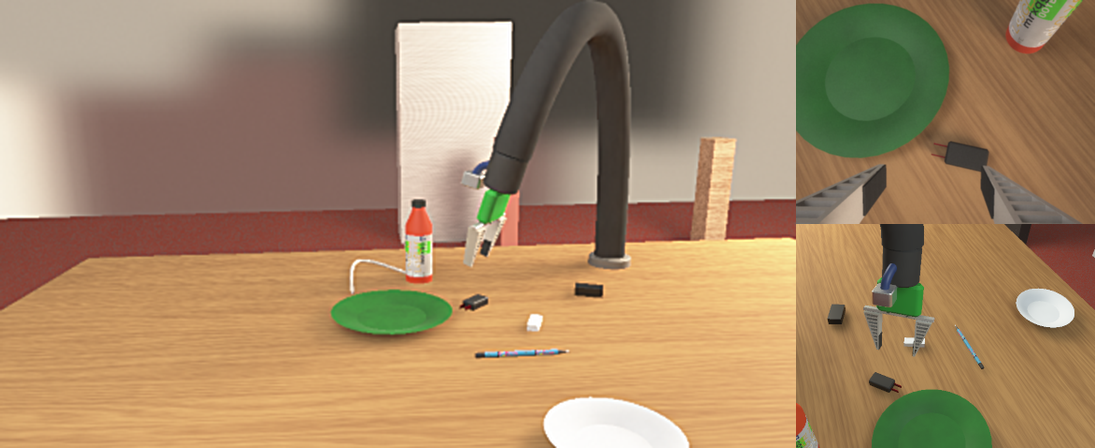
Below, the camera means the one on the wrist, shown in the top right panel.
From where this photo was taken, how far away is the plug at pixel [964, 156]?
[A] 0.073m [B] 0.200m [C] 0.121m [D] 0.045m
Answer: [B]
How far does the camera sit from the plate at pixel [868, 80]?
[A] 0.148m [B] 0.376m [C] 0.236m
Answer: [C]
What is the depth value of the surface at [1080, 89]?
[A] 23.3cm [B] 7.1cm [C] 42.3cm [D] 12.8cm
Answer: [A]
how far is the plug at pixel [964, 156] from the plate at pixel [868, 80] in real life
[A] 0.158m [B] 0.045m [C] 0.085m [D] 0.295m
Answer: [A]
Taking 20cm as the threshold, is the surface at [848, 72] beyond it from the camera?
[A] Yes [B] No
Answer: [A]
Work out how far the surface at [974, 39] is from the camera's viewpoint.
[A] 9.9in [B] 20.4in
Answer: [A]
